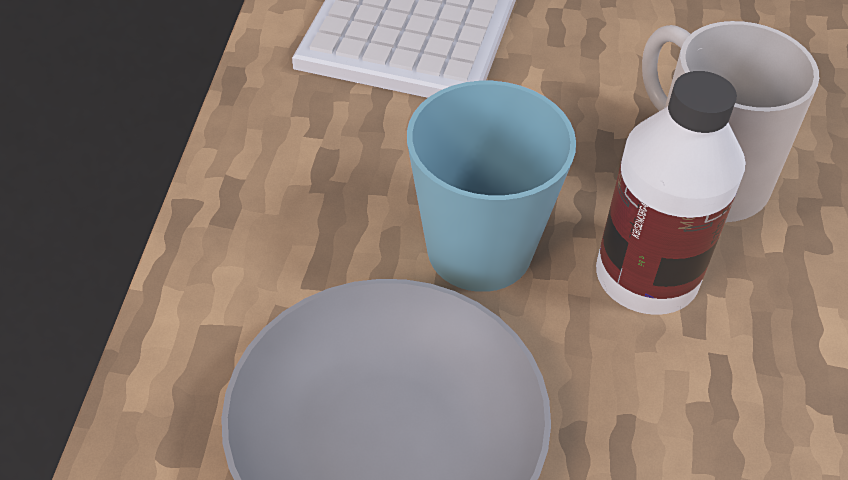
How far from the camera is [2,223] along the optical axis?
155.2cm

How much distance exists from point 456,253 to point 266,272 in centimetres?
11.5

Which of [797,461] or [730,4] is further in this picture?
[730,4]

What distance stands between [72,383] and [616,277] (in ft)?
3.326

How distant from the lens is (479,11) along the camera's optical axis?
0.718 m

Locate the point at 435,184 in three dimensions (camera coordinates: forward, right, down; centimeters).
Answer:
(50.8, 0.6, -2.8)

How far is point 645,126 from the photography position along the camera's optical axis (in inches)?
20.14

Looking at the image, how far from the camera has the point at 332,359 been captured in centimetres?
53.9

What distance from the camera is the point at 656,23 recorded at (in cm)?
74.1

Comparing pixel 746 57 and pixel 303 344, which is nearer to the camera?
pixel 303 344

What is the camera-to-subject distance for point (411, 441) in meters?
0.513

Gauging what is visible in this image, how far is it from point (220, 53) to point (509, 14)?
1.179 metres

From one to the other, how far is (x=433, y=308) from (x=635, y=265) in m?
0.112

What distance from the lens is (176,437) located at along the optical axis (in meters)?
0.516

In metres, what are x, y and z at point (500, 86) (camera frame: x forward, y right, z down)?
(0.554, 0.042, -0.084)

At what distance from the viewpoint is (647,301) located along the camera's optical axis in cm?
56.4

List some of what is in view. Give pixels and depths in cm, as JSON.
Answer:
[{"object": "bottle", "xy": [672, 198], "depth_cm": 50.0}]

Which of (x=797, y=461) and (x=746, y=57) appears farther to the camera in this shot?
(x=746, y=57)
